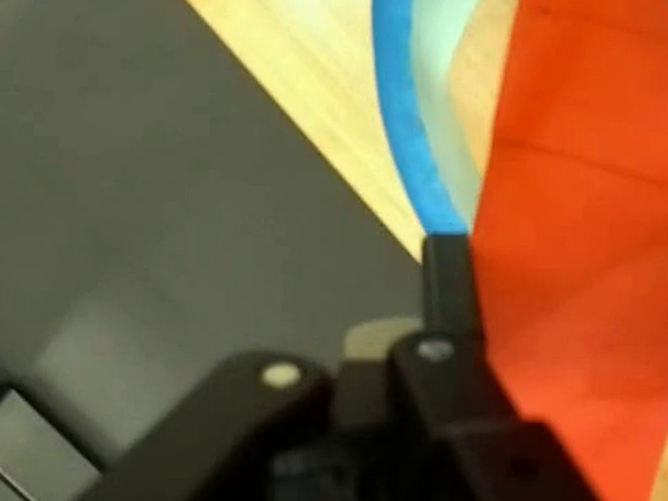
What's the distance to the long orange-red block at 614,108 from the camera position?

around 5.5in

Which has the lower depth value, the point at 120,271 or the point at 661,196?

the point at 661,196

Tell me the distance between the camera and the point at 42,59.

around 81.0in

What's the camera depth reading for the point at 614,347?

around 5.9in

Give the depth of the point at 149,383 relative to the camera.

around 101.9in

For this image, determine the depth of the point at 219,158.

around 80.9in

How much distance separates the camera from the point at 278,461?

around 4.3in

